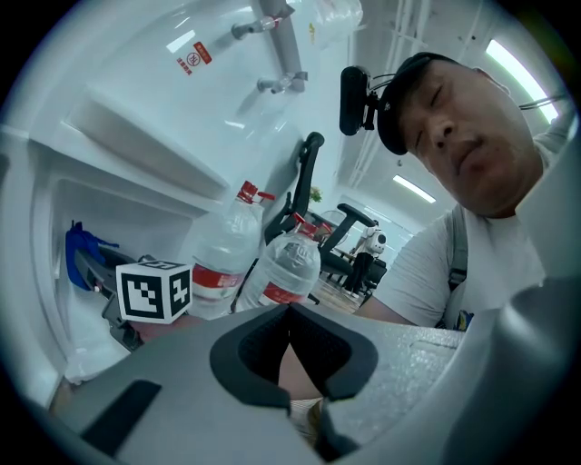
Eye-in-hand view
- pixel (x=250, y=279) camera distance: 20.8 in
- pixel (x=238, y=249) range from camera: 14.8 in
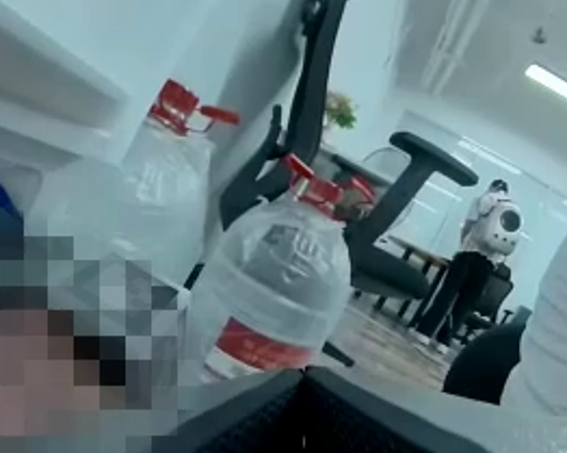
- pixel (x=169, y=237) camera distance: 16.0 in
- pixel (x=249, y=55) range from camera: 33.1 in
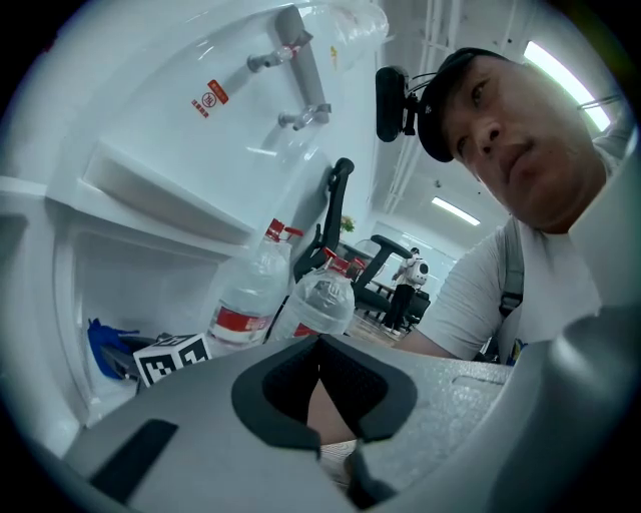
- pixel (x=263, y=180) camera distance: 9.6 in
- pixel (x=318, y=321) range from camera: 19.1 in
